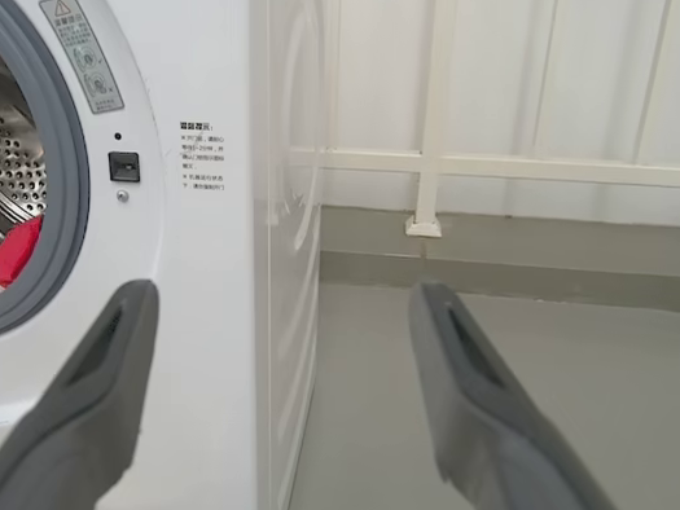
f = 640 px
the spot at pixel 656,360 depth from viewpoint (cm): 113.6
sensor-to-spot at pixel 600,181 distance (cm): 136.8
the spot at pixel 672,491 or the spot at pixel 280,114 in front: spot at pixel 280,114
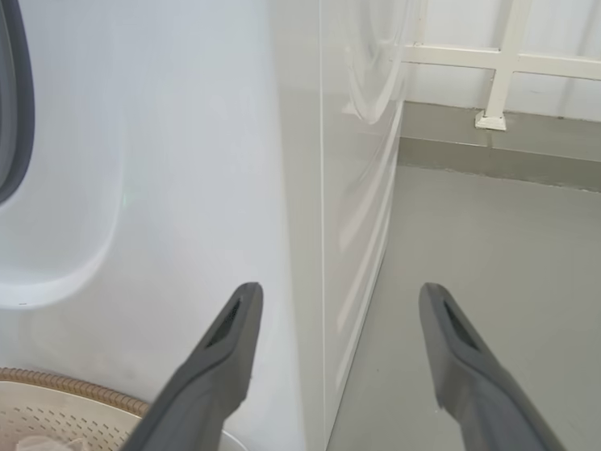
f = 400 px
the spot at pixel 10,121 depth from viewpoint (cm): 22.3
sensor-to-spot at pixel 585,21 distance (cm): 89.4
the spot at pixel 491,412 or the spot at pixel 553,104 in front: spot at pixel 491,412
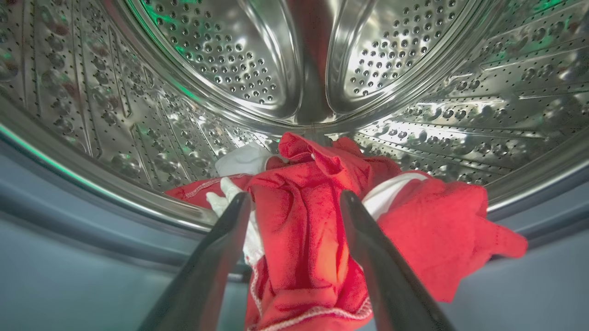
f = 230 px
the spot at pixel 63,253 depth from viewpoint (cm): 11.0
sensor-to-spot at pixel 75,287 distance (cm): 10.6
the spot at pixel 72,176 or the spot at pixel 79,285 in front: spot at pixel 79,285
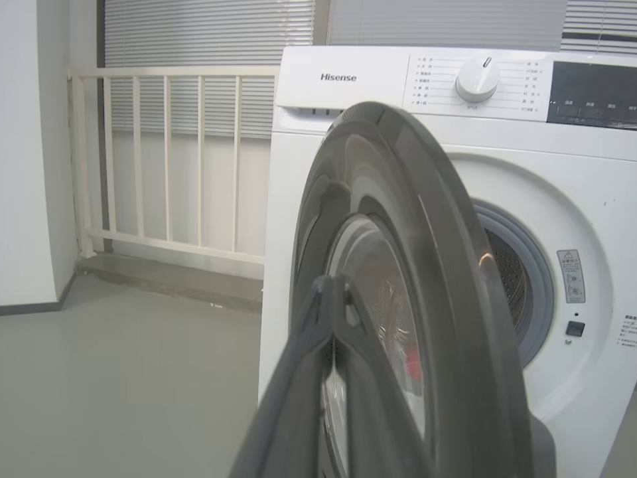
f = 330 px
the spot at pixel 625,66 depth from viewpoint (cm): 37.6
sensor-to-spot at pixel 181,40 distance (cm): 145.7
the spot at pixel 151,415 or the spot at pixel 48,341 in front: spot at pixel 151,415
